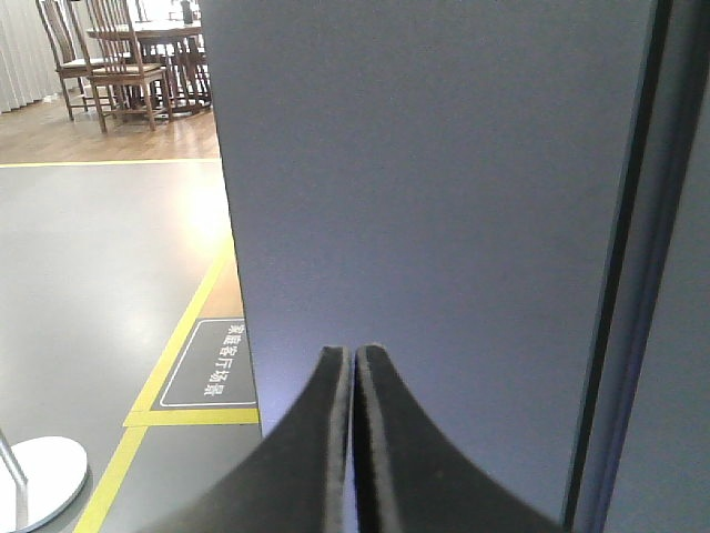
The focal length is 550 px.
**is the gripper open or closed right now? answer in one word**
closed

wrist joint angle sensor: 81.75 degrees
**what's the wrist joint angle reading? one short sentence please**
the wrist joint angle reads 81.75 degrees.

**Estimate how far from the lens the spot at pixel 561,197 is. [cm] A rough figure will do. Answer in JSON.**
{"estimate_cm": 51}

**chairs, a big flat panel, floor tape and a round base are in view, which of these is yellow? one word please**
tape

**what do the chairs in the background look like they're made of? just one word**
wood

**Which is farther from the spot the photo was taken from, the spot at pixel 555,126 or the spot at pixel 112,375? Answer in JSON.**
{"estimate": "spot at pixel 112,375"}

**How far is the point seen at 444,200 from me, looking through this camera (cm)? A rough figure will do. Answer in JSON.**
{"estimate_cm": 52}

